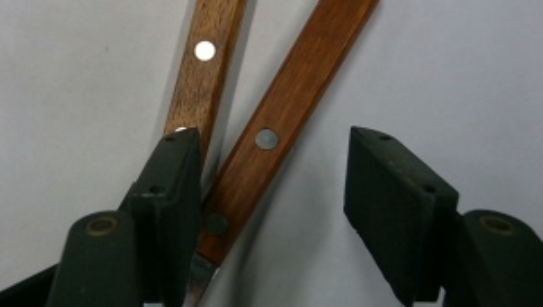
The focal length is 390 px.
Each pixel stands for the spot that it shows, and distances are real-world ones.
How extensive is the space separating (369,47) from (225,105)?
50 millimetres

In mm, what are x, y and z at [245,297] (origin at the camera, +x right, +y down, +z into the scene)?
(-8, 42, 116)

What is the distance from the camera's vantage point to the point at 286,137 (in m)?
0.110

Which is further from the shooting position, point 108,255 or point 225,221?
point 225,221

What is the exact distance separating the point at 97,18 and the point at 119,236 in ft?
0.301

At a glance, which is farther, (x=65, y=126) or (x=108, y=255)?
(x=65, y=126)

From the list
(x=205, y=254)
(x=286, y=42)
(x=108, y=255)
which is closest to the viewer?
(x=108, y=255)

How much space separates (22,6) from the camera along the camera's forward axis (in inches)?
4.86

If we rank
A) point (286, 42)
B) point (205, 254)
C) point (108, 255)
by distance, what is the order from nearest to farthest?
point (108, 255), point (205, 254), point (286, 42)

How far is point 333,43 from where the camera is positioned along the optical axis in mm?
115

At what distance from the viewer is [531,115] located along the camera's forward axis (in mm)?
126

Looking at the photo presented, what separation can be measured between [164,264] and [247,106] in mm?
65

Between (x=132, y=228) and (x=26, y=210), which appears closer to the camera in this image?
(x=132, y=228)

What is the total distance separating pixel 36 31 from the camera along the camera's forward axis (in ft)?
0.403

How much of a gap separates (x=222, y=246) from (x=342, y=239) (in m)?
0.037

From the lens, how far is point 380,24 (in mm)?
127

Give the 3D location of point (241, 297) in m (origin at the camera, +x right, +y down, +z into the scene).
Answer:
(-0.009, 0.042, 0.116)

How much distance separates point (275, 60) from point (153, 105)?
0.137 feet

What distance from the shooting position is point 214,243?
105 mm

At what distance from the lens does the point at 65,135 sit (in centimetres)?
11.9

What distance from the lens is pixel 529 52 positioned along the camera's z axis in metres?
0.128

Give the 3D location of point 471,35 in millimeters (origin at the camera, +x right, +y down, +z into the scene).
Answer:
(64, -38, 128)
